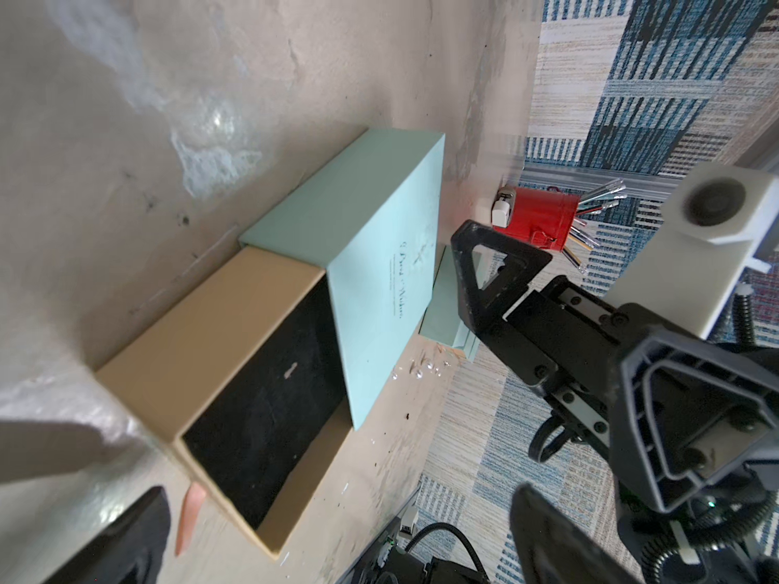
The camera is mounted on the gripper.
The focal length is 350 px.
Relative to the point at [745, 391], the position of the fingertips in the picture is lower.
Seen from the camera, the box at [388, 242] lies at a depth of 12.5 centimetres.
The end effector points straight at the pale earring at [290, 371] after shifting 1.6 centimetres left and 2.1 centimetres up.
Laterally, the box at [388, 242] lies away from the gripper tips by 1.7 centimetres right.
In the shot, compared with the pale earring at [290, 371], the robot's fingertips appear lower.
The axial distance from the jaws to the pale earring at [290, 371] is 2.6 centimetres.
